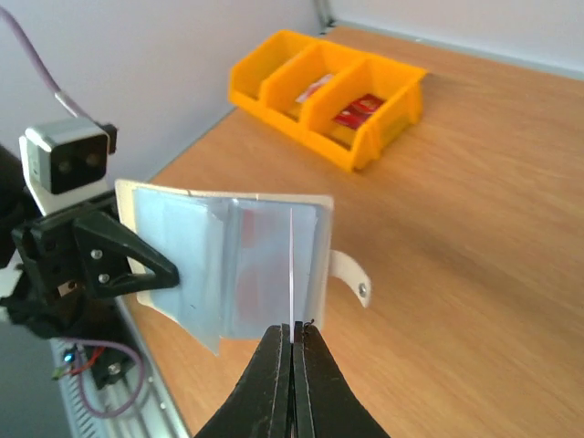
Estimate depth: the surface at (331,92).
57.1 centimeters from the camera.
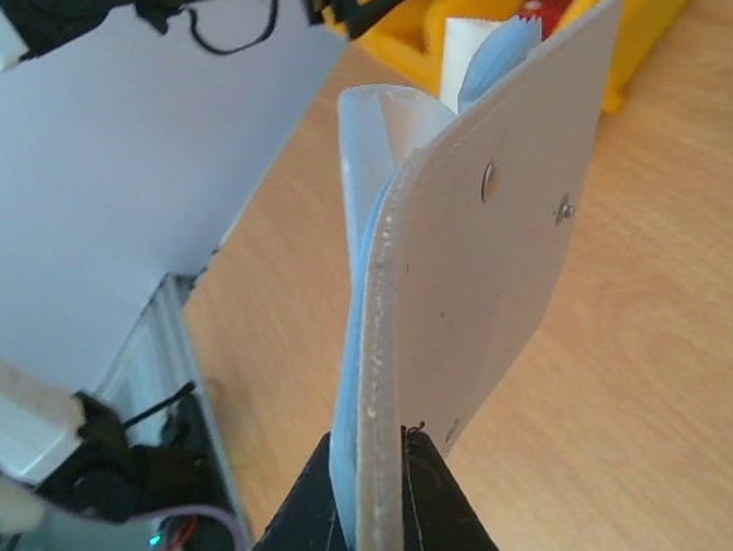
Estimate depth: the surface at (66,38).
34.0 centimeters from the camera.
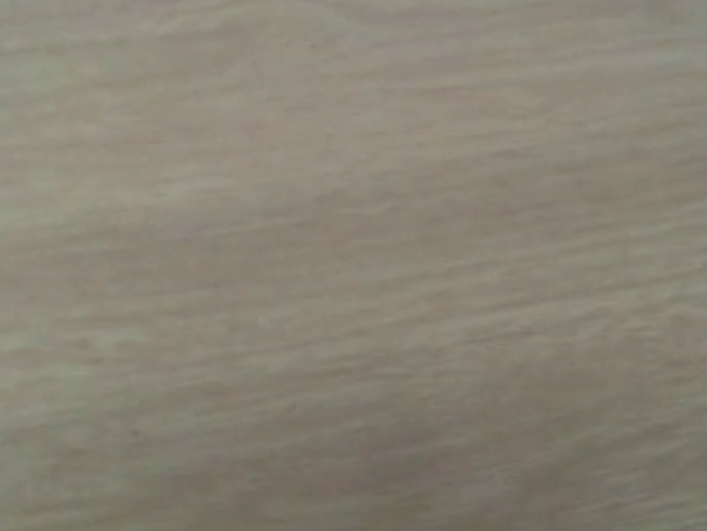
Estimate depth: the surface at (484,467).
20.1 centimeters from the camera.
